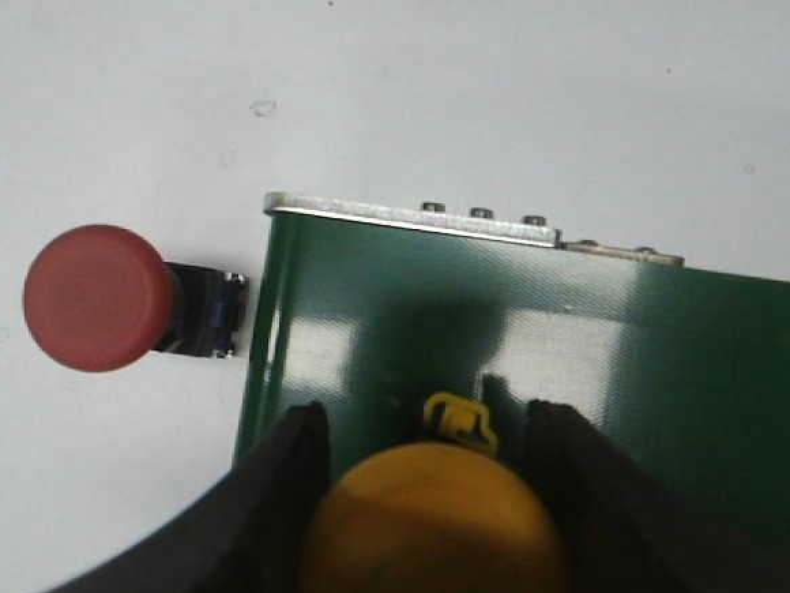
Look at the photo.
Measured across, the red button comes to 3.8 centimetres.
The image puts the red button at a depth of 17.6 centimetres.
